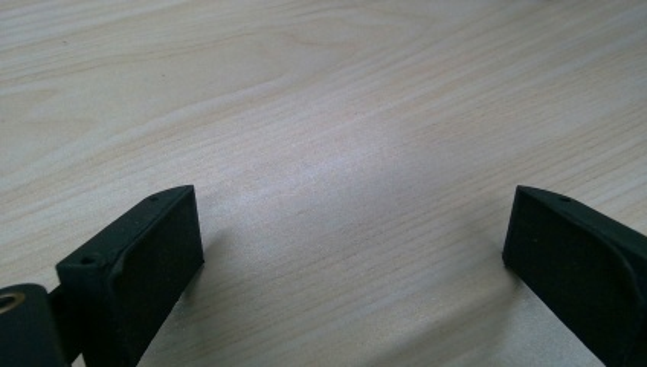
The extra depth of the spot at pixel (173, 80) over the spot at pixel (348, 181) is 2.0 centimeters.
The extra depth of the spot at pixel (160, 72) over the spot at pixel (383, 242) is 3.3 centimeters.
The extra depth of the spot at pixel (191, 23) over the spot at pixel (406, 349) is 6.3 centimeters.
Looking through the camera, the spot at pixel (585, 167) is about 12.1 centimeters away.
